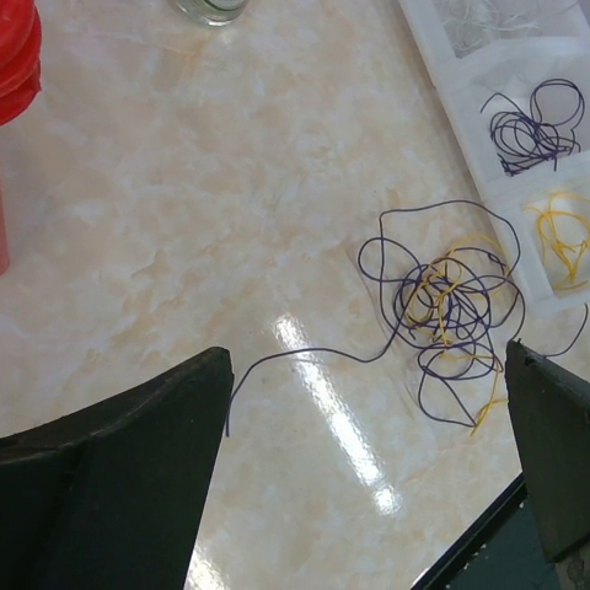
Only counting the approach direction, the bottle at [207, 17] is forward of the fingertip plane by 12.9in.
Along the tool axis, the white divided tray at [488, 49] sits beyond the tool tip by 14.8in.
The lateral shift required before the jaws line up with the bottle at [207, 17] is 5.0in left.
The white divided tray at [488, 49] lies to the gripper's right.
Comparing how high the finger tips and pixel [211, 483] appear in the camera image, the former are higher.
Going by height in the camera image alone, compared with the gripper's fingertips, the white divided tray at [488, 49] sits higher.
